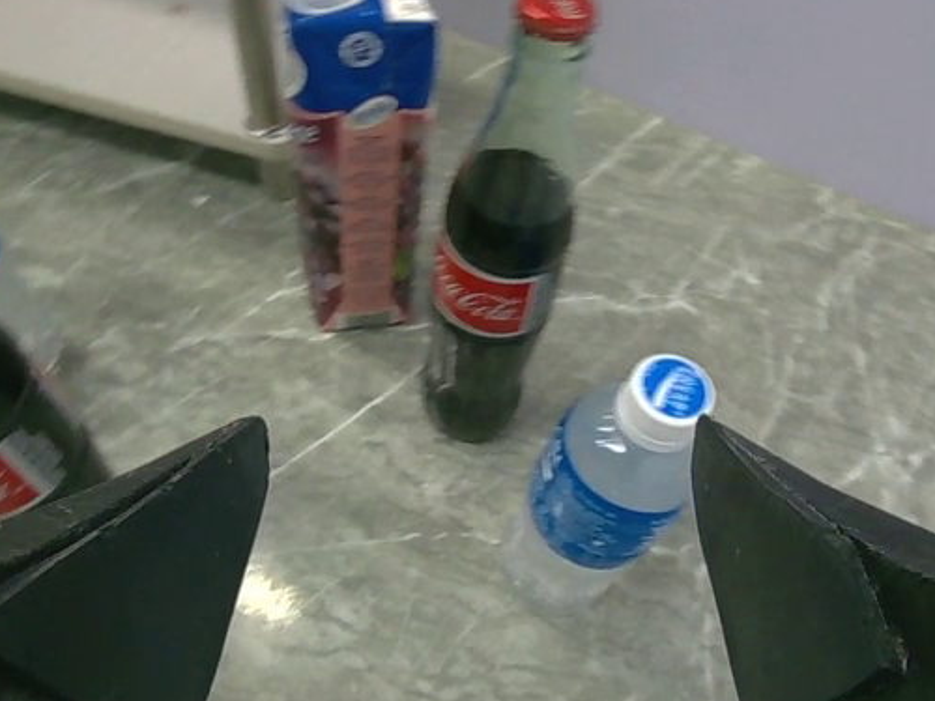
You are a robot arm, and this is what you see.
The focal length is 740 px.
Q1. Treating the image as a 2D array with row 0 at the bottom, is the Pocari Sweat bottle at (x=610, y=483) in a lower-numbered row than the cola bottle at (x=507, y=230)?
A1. yes

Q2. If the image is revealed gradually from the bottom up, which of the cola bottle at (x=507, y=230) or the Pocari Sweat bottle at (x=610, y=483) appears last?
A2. the cola bottle

